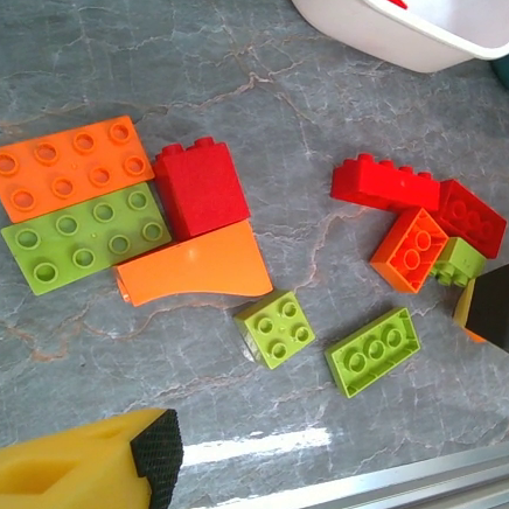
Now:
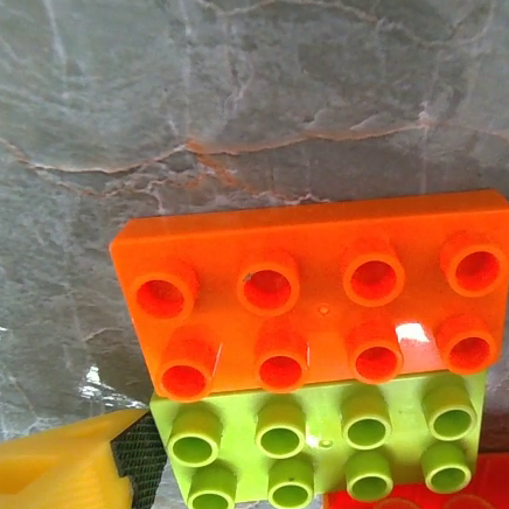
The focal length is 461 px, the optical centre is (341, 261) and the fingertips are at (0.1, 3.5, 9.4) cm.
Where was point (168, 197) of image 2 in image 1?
out of view
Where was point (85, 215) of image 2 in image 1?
out of view
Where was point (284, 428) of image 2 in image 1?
[68, 216]
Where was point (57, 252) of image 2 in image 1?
out of view
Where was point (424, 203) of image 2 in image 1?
[96, 123]
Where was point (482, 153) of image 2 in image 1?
[113, 108]
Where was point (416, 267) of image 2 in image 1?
[98, 136]
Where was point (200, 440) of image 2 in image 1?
[31, 233]
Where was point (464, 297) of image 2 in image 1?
[120, 142]
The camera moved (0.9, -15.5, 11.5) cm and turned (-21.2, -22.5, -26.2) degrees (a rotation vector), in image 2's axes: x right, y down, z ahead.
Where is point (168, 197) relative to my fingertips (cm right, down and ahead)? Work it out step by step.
Same point in image 1: out of view, so can't triangulate
Estimated depth ≈ 7.6 cm
Right of the camera = (x - centre x) · depth / focal length = (168 - 341) · 7.6 / 461 = -2.9 cm
Down from the camera = (y - centre y) · depth / focal length = (197 - 261) · 7.6 / 461 = -1.1 cm
From the fingertips = (right, down, depth) - fingertips = (-2.9, -1.1, 7.6) - (0.1, 3.5, 9.4) = (-3.0, -4.6, -1.8) cm
Would the fingertips close on that exact spot? no
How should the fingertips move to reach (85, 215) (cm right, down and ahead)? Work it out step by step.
Same point in image 1: out of view, so can't triangulate
Estimated depth ≈ 7.6 cm
Right of the camera = (x - centre x) · depth / focal length = (85 - 341) · 7.6 / 461 = -4.2 cm
Down from the camera = (y - centre y) · depth / focal length = (215 - 261) · 7.6 / 461 = -0.8 cm
From the fingertips = (right, down, depth) - fingertips = (-4.2, -0.8, 7.6) - (0.1, 3.5, 9.4) = (-4.3, -4.3, -1.8) cm
Would the fingertips close on that exact spot? no
